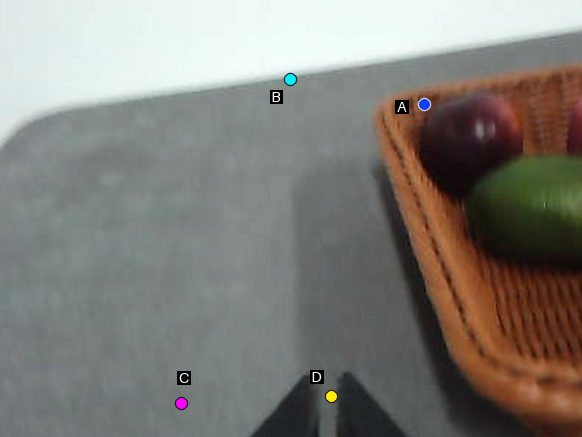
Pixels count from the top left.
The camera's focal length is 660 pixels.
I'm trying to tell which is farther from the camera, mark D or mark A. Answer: Mark A lies farther out.
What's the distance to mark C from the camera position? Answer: Mark C sits about 12.0 inches away.
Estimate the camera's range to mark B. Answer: About 27.9 inches.
